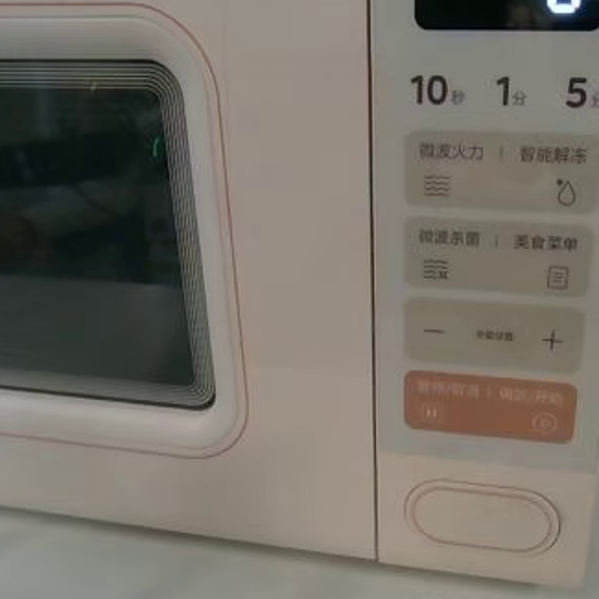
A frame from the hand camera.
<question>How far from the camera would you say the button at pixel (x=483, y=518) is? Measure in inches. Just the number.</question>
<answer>10.6</answer>
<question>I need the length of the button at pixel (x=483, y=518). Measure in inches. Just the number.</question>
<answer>2.2</answer>
